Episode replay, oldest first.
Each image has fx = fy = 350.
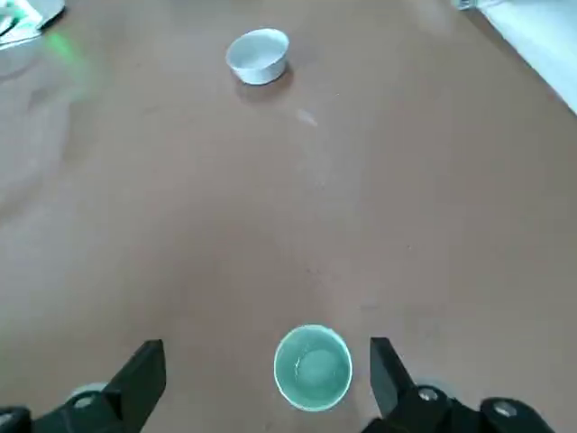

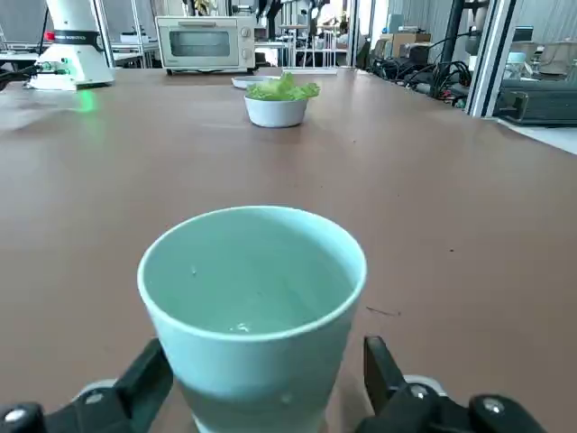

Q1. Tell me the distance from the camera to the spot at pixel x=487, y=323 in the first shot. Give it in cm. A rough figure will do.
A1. Close to 40 cm.

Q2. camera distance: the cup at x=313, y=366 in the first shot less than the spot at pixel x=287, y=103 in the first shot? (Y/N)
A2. Y

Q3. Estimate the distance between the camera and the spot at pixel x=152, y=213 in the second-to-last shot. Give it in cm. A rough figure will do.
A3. The depth is 57 cm.

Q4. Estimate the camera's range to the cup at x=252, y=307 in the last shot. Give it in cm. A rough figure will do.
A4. Somewhere near 17 cm.

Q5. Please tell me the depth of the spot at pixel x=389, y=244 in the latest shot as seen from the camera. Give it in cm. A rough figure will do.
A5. Maybe 28 cm.

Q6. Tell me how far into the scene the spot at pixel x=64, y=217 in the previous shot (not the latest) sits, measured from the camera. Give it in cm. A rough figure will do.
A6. 61 cm from the camera.

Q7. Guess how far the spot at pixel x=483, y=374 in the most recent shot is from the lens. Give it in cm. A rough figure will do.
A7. Depth: 17 cm.

